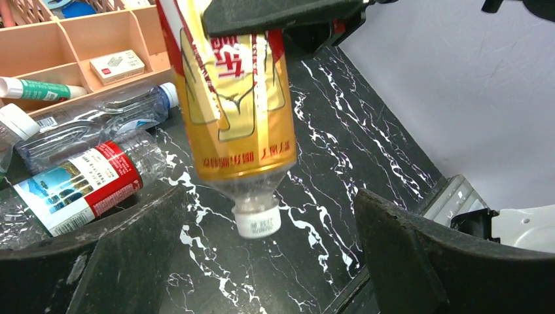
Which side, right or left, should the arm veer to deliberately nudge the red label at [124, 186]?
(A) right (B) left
B
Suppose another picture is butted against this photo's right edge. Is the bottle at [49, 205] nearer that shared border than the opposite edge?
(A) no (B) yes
A
